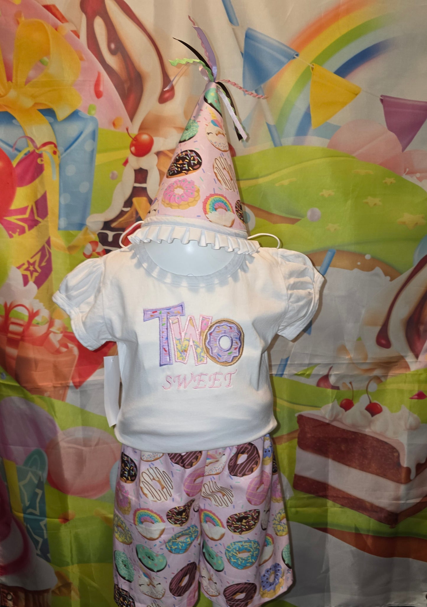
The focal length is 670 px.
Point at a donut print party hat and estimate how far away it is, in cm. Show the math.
Position in the image: (200, 176)
Opposite edges: (193, 240), (204, 34)
Apparent span = √((204 - 193)² + (240 - 34)²) = 206 px
Actual span ≈ 30.9 cm
Depth = focal length × actual span / apparent span = 670 × 30.9 / 206 = 100.5 cm
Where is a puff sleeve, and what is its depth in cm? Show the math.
Position in the image: (85, 302)
Opposite edges: (80, 263), (90, 348)
Apparent span = √((90 - 80)² + (348 - 263)²) = 86 px
Actual span ≈ 13.5 cm
Depth = focal length × actual span / apparent span = 670 × 13.5 / 86 = 105.2 cm
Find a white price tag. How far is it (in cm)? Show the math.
Position in the image: (111, 388)
Opposite edges: (110, 427), (111, 356)
Apparent span = √((111 - 110)² + (427 - 356)²) = 71 px
Actual span ≈ 11.7 cm
Depth = focal length × actual span / apparent span = 670 × 11.7 / 71 = 110.4 cm
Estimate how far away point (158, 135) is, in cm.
122.5
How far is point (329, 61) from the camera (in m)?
1.23
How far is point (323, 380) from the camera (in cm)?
134.6
